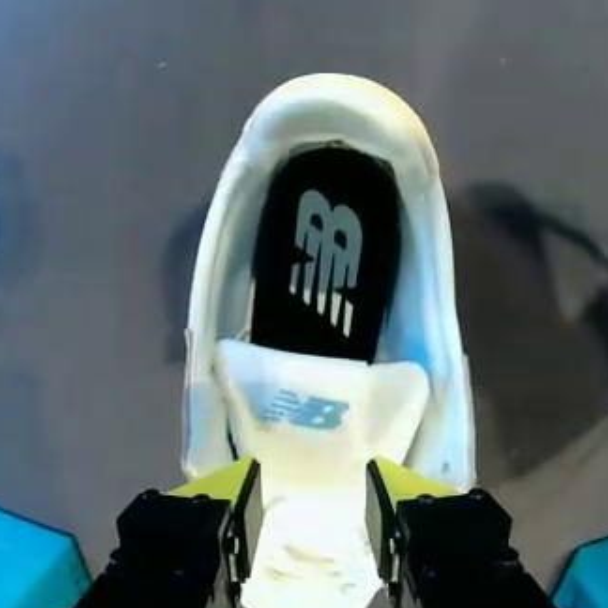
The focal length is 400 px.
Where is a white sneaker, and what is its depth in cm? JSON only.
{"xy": [363, 256], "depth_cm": 15.8}
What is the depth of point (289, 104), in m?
0.100
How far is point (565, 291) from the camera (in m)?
0.205
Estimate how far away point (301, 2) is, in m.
0.189
